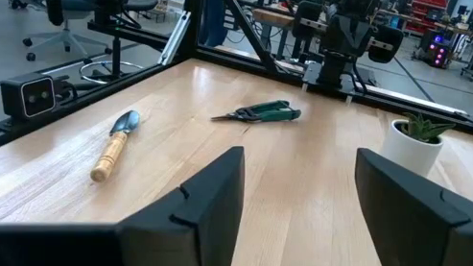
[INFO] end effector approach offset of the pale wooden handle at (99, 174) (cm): 17.0
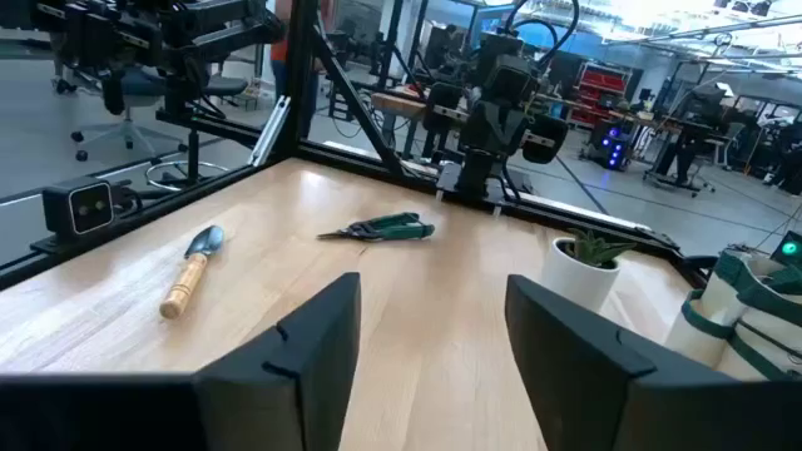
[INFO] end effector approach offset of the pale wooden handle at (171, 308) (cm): 16.9
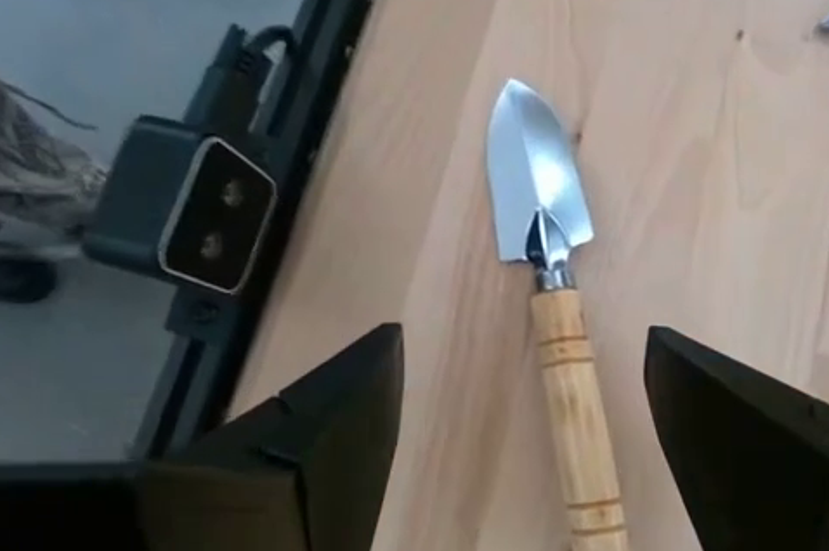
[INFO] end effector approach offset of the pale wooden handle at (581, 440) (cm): 4.4
